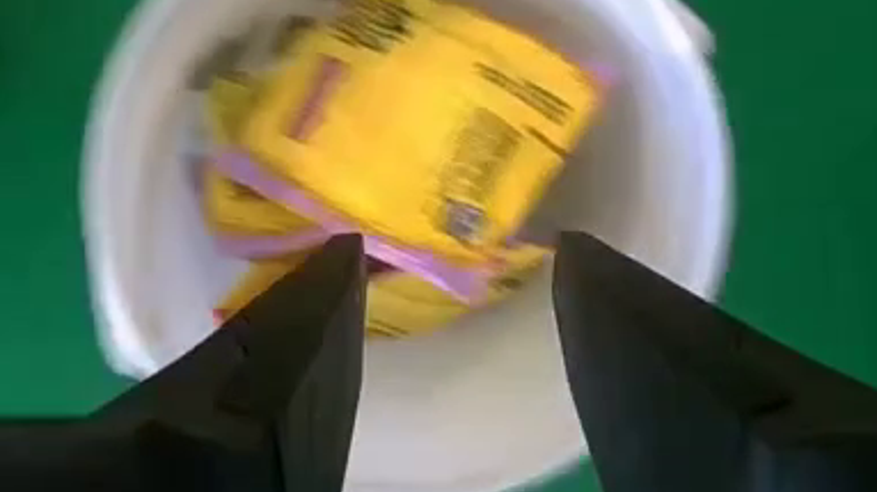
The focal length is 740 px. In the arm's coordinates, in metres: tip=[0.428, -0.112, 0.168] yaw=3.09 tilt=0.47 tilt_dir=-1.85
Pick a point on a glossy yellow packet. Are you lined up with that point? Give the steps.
Glossy yellow packet: at (408, 124)
Going straight down, the gripper lands at: (405, 248)
Offset right in the picture ≈ 0.001 m
Offset up in the picture ≈ 0.032 m
Picture right, in the arm's axes = (cos(yaw), sin(yaw)) = (cos(3.09), sin(3.09)) = (-0.999, 0.052)
Picture up, in the arm's axes = (-sin(yaw), cos(yaw)) = (-0.052, -0.999)
Move = offset right * picture right + offset up * picture up = 0.001 * (-0.999, 0.052) + 0.032 * (-0.052, -0.999) = (-0.003, -0.032) m
New position = tip + move = (0.428, -0.112) + (-0.003, -0.032) = (0.425, -0.144) m
Length of the move = sqrt((-0.003)^2 + (-0.032)^2) = 0.032 m
Lined up (within 0.02 m)? 0.032 >= 0.02, so no
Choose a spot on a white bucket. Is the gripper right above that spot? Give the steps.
White bucket: at (672, 159)
Going straight down, the gripper lands at: (405, 248)
Offset right in the picture ≈ 0.067 m
Offset up in the picture ≈ 0.022 m
Picture right, in the arm's axes = (cos(yaw), sin(yaw)) = (cos(3.09), sin(3.09)) = (-0.999, 0.052)
Picture up, in the arm's axes = (-sin(yaw), cos(yaw)) = (-0.052, -0.999)
Move = offset right * picture right + offset up * picture up = 0.067 * (-0.999, 0.052) + 0.022 * (-0.052, -0.999) = (-0.068, -0.018) m
New position = tip + move = (0.428, -0.112) + (-0.068, -0.018) = (0.360, -0.130) m
Length of the move = sqrt((-0.068)^2 + (-0.018)^2) = 0.070 m
Lined up (within 0.02 m)? 0.070 >= 0.02, so no
